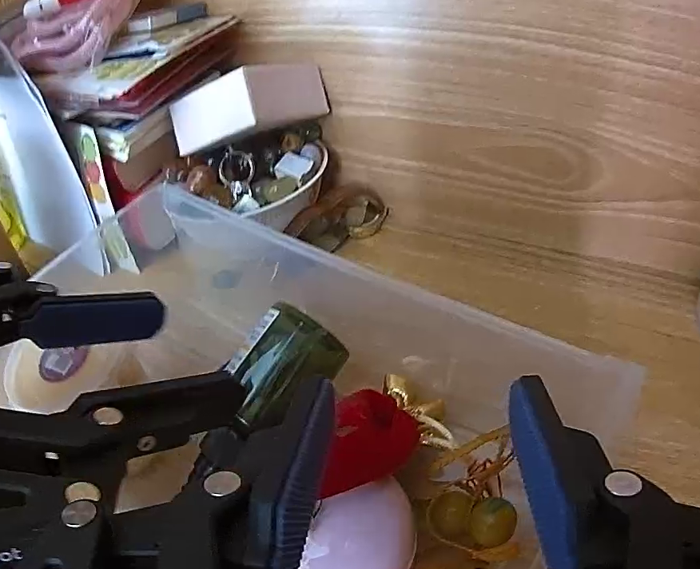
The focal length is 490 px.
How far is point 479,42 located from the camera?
0.787 ft

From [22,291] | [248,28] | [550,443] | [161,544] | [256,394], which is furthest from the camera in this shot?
[248,28]

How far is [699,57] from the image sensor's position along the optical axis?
0.181m

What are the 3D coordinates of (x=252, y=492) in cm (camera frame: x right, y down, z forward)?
(-1.7, 3.5, 7.8)

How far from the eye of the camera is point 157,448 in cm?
12.1

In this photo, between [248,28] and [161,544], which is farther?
[248,28]

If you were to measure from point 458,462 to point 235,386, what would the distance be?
0.301 ft

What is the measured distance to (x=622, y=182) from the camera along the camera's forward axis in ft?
0.814

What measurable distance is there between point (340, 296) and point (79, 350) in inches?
4.65

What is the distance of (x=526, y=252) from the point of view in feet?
0.990

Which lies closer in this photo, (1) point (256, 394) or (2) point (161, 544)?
(2) point (161, 544)

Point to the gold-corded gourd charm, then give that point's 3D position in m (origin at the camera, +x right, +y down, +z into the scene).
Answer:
(475, 518), at (0.044, 0.087, 0.163)

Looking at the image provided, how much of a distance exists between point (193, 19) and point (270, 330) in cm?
23.2

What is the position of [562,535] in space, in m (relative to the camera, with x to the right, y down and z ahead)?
(0.033, 0.041, 0.067)

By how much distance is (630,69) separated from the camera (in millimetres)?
207

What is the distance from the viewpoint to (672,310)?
9.71 inches

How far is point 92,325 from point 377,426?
0.107 metres

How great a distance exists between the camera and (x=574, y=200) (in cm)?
27.1
